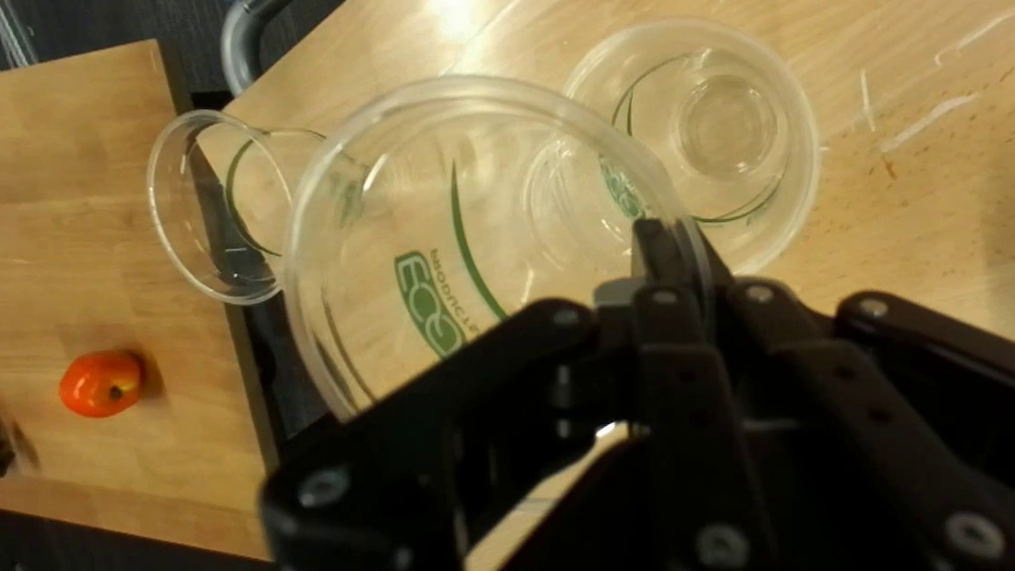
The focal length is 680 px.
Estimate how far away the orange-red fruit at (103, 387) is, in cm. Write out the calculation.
Physical size ≈ 7.3 cm
Edge pixels: (100, 351), (106, 417)
Size in the image = sqrt((106 - 100)^2 + (417 - 351)^2) = 66 px
Depth = focal length * physical size / size in the image = 680 * 7.3 / 66 = 75.2 cm
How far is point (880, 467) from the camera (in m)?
0.08
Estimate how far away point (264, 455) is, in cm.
77.2
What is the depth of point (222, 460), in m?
0.79
